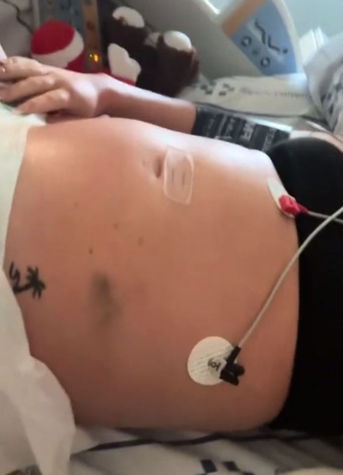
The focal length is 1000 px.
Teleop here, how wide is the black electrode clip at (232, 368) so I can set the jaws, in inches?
0.9 in
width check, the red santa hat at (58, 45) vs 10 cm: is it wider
No
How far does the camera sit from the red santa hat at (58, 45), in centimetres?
142.3 cm
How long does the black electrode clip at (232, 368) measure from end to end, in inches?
1.6 in
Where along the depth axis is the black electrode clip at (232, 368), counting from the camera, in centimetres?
108.4 cm
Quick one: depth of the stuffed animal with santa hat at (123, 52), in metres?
1.454 m
